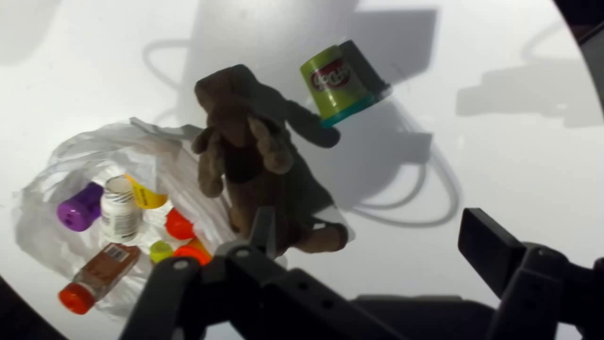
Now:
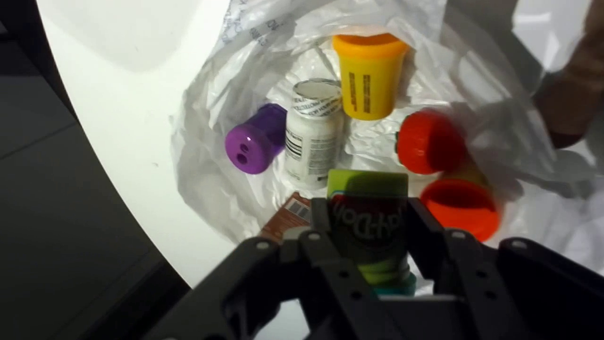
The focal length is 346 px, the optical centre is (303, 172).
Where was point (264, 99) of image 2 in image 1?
[90, 181]
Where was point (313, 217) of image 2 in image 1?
on the gripper
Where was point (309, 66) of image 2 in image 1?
[119, 168]
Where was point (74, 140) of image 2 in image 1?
out of view
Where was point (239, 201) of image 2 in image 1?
[70, 246]
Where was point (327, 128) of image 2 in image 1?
[126, 209]
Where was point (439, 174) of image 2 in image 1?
[190, 239]
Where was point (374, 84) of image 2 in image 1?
[147, 193]
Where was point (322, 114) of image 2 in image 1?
[122, 201]
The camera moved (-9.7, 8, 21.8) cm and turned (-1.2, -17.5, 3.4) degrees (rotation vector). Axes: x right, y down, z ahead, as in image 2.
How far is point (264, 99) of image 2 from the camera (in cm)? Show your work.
Match in image 1: (90, 181)
Lens distortion: small
Corrected for the turn = (90, 181) rotated by (1.2, 17.5, -3.4) degrees = (217, 181)
Disparity in y = 181 - 99 = 82 px
Pixels from centre = 181 - 172 = 9 px
Depth = (focal length * move down - pixels from centre * move ahead) / disparity = (346 * 8 - 9 * 21.8) / 82 = (2768 - 196.2) / 82 = 2571.8 / 82 = 31.4 cm
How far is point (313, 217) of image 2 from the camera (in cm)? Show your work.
Match in image 1: it moves with the camera, so can't triangulate
Depth by eye ≈ 14.4 cm
